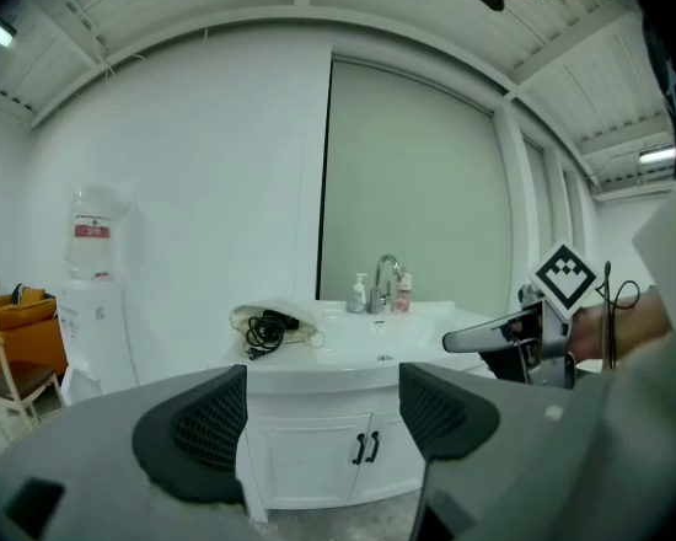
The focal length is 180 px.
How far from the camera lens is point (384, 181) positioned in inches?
41.23

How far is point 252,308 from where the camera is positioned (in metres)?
0.466

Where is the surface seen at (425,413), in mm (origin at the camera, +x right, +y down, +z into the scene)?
(35, 55, 58)

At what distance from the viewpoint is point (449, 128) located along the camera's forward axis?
1.179 meters

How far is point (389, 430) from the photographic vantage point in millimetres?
377

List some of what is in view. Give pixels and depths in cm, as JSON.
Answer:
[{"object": "bag", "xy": [283, 315], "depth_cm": 50.3}]

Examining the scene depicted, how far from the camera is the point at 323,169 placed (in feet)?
3.177

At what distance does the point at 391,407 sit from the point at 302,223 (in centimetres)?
74.5

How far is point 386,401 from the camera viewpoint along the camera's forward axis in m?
0.364

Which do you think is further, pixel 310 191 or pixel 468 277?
pixel 468 277

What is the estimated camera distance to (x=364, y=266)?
1012 millimetres

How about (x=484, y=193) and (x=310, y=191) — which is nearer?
(x=310, y=191)

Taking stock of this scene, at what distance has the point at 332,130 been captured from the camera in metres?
0.999

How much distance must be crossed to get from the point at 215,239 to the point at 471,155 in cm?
189.1

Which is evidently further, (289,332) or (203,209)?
(203,209)

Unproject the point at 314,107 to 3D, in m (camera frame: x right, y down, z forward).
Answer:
(-0.118, -0.882, 0.815)

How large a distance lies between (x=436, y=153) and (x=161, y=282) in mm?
1862

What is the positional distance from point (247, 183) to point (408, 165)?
0.971 m
